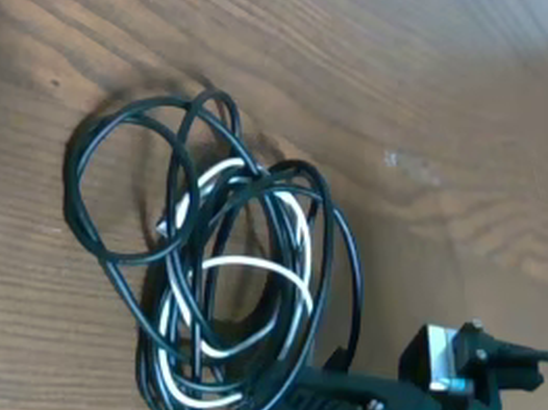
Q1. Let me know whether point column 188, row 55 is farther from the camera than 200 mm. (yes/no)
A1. Yes

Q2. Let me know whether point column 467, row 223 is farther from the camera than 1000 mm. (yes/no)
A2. No

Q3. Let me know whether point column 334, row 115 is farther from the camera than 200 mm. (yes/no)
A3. Yes

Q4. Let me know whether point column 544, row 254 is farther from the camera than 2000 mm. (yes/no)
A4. No

